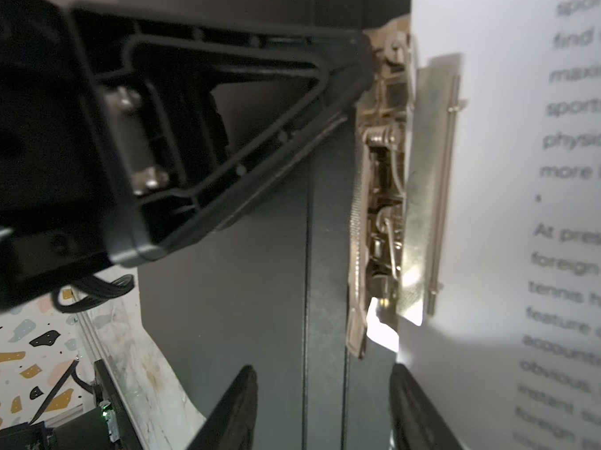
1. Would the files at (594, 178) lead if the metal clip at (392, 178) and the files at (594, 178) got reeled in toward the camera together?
yes
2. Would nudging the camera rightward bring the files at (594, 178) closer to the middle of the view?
yes
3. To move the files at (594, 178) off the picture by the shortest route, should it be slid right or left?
right
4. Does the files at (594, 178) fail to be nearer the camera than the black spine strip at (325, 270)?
no
